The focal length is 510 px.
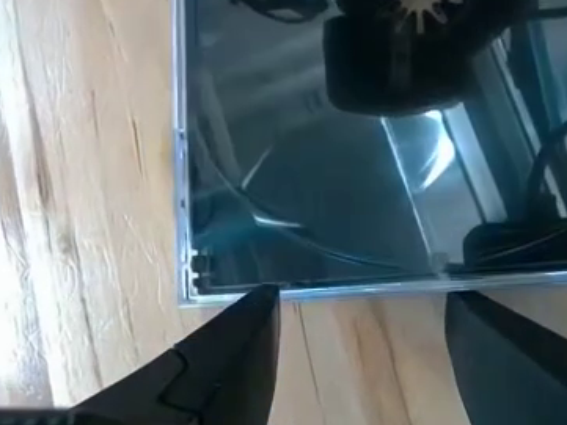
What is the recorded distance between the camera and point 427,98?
0.353 ft

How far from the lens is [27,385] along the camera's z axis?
5.26 inches

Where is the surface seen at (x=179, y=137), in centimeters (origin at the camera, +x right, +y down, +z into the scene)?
(-2.5, -1.8, 12.9)

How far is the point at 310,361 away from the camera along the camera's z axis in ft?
0.329

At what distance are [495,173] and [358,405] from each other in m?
0.053

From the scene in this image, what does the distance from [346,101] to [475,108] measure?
1.14 inches

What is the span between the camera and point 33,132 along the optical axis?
0.463ft

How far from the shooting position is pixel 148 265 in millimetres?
123

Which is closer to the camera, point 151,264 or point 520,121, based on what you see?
point 520,121

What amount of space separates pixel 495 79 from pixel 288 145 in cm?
4.8

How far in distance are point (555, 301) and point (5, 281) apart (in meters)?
0.133

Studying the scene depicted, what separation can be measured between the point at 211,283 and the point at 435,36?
2.90 inches

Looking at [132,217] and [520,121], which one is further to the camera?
[132,217]

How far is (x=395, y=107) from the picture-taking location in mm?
111

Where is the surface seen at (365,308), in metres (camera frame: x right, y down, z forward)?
(0.016, 0.019, 0.099)

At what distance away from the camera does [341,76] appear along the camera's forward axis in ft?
0.387

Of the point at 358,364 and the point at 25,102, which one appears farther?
the point at 25,102

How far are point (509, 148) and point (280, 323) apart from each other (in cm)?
5.8

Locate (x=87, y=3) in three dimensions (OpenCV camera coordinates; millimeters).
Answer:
(-51, -54, 138)

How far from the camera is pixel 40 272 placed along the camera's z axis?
13.5 centimetres

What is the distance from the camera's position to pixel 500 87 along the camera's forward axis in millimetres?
101
